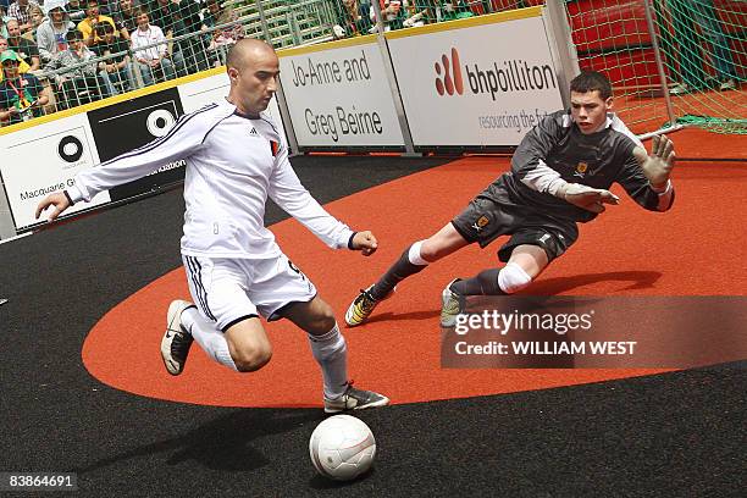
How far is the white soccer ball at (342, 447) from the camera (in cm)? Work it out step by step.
Opposite edges: (308, 447), (376, 447)
True size ≈ 28.5 cm
Size in pixels = 376 - 308 = 68 px
Focal length ≈ 1090 px
Depth = focal length * true size / size in pixels = 1090 * 28.5 / 68 = 456.8 cm
